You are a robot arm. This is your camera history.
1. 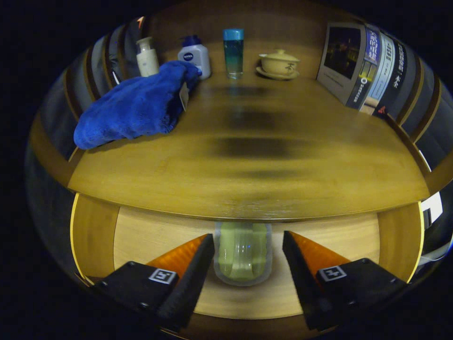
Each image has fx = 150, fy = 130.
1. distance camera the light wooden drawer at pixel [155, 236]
21.4 cm
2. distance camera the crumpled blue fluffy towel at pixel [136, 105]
12.0 cm
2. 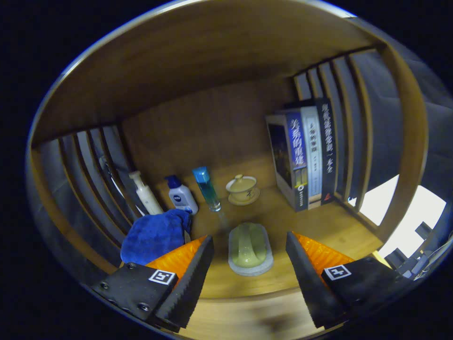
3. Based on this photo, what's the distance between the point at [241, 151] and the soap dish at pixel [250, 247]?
30.8 cm
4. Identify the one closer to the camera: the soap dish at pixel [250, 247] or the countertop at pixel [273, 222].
the soap dish
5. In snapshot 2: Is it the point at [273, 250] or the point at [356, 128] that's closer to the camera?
the point at [356, 128]
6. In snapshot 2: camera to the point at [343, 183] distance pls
25.9 cm
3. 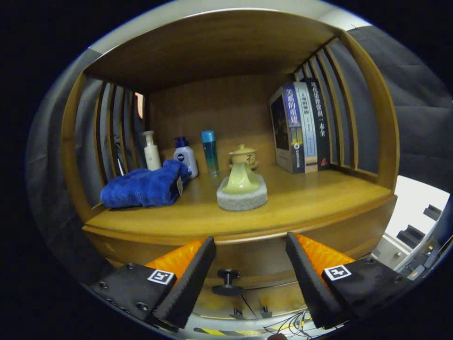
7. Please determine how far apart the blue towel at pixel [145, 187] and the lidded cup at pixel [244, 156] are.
27.3 cm
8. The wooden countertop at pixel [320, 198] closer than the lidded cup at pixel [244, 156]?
yes
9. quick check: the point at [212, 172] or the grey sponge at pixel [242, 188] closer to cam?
the grey sponge at pixel [242, 188]
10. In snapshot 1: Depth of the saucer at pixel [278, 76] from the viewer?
24.0 cm
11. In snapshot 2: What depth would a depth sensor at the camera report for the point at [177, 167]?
45.8 cm
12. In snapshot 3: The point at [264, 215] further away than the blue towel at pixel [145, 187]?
no
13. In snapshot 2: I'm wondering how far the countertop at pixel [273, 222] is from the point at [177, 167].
32.4 cm
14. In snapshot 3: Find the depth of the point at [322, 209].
15.9 cm
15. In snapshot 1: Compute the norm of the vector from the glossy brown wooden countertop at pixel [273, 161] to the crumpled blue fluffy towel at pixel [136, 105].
14.4 cm
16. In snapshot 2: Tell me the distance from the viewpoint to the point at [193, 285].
6.9 cm
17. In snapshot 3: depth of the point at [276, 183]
29.6 cm
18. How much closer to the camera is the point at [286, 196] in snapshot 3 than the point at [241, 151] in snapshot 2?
22.3 cm
